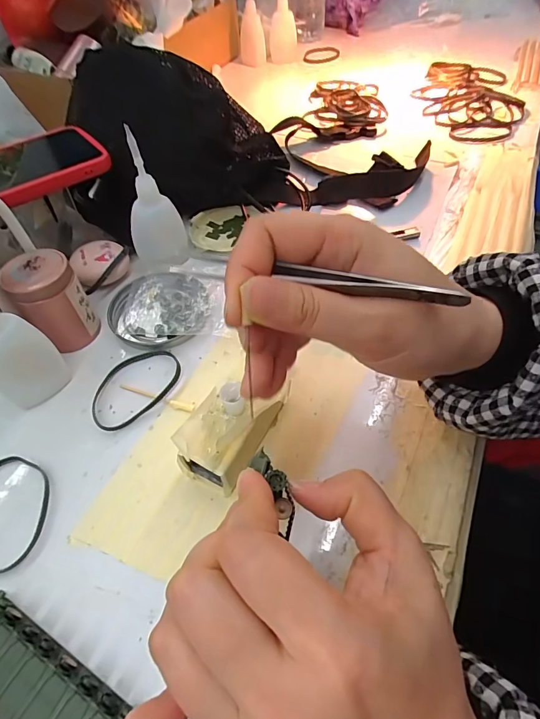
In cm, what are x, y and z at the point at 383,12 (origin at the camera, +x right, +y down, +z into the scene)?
(21.7, -66.4, 77.7)

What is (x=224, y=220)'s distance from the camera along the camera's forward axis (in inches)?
15.99

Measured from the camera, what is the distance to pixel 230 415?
23.3cm

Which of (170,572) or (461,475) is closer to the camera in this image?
(170,572)

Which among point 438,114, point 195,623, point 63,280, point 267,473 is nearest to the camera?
point 195,623

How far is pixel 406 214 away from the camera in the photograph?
0.40 meters

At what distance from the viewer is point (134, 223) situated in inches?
13.08

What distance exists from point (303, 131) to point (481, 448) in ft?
1.40

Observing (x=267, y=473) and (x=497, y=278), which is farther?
(x=497, y=278)

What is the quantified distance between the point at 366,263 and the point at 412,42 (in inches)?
35.57

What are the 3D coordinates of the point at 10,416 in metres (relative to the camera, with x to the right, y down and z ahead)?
(-0.179, 0.039, 0.280)

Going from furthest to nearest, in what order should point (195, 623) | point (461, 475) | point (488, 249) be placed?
point (488, 249) > point (461, 475) > point (195, 623)

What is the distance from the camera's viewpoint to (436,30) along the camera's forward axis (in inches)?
30.81

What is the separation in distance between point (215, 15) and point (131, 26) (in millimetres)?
152

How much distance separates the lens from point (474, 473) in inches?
9.53

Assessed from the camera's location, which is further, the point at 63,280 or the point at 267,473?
the point at 63,280

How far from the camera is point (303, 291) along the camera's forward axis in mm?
163

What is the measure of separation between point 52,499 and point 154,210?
0.728ft

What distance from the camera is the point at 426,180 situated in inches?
17.23

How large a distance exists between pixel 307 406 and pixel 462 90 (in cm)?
54.1

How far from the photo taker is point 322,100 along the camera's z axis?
566 millimetres

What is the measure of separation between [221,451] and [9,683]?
5.39 inches

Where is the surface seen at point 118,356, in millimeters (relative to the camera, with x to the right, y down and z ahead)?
(-115, -2, 307)
